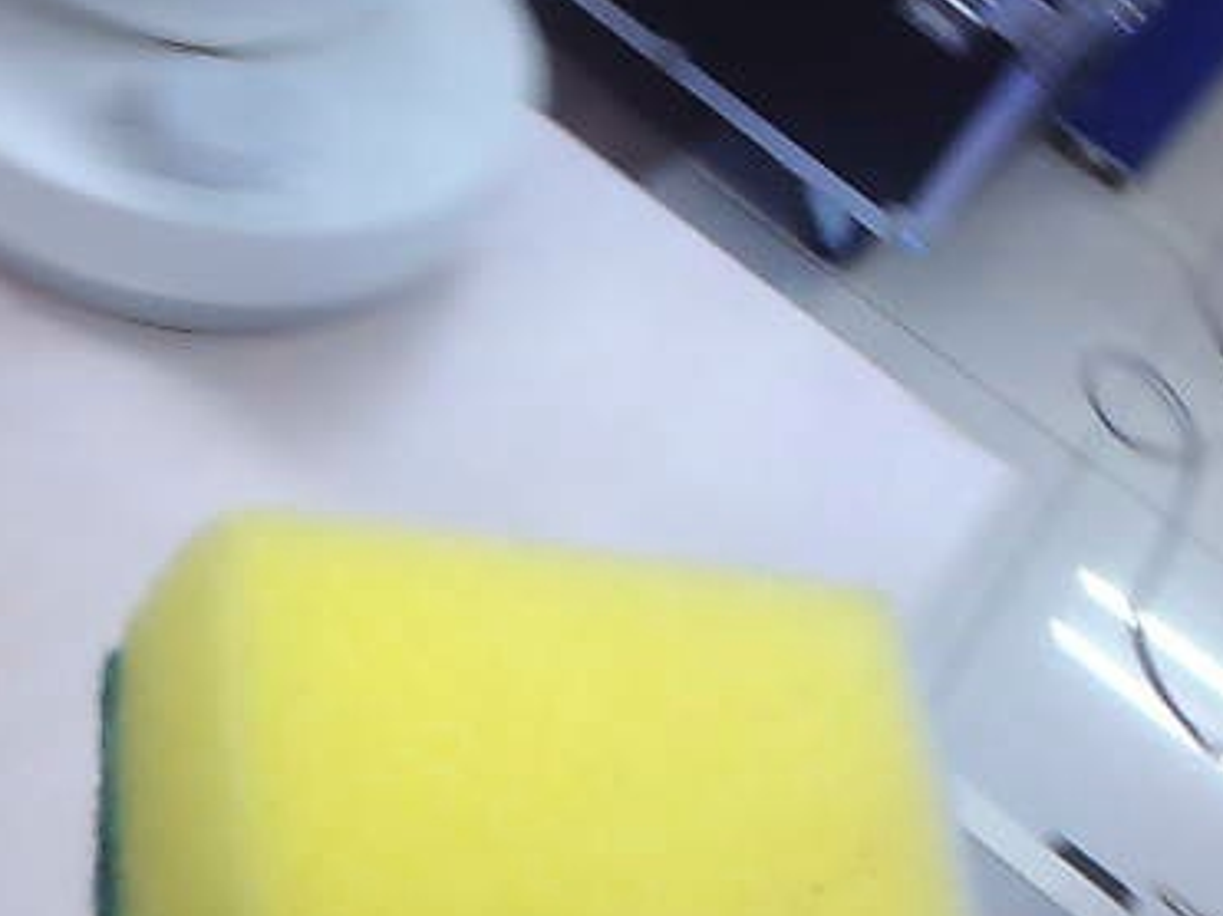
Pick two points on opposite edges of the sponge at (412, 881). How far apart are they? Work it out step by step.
Actual span ≈ 7.1 cm
Edges: (97, 881), (957, 881)
Span in pixels = 957 - 97 = 860 px
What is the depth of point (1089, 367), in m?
1.845
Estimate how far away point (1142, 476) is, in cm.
174.9
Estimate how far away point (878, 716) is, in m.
0.133
